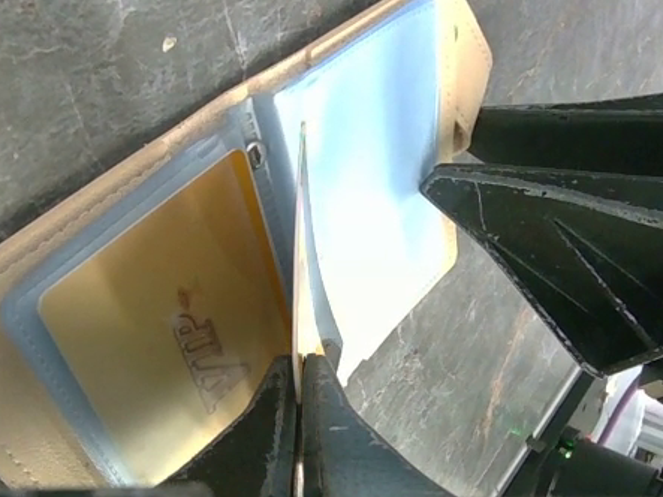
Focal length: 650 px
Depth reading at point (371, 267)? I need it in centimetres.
19.5
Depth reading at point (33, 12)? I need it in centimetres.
10.4
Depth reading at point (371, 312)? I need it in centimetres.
20.3
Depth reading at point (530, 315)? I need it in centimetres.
33.8
